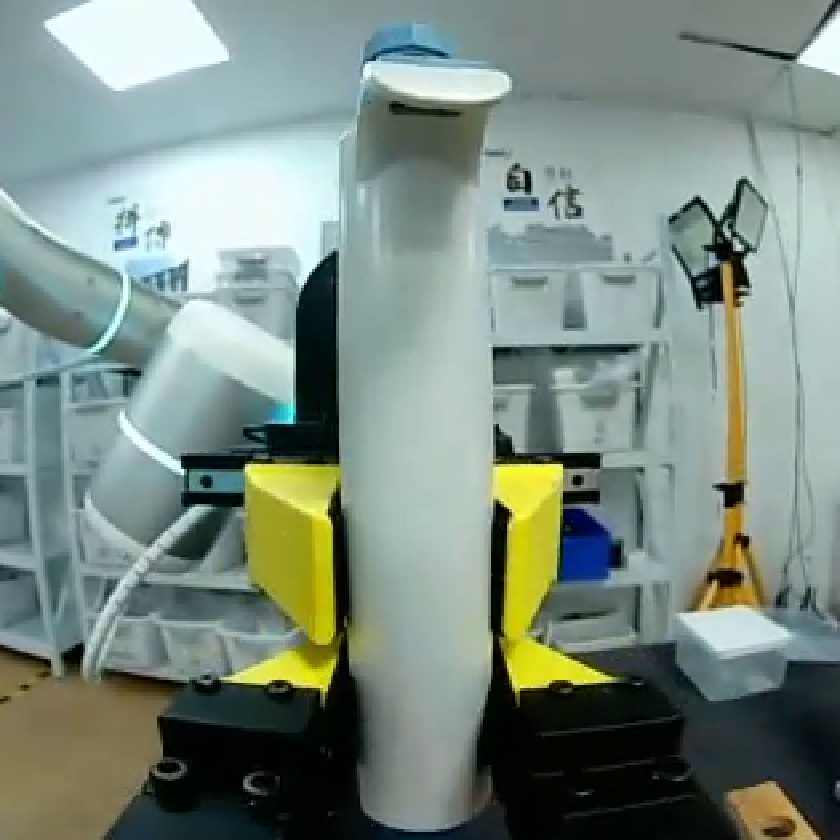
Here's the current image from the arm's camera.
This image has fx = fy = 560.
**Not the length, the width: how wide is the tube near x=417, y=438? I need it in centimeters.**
2.2 cm.

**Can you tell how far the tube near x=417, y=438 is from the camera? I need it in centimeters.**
7.7 cm.

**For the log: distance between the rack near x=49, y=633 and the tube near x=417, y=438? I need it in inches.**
106.3 in.

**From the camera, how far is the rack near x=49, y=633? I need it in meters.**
1.986 m.

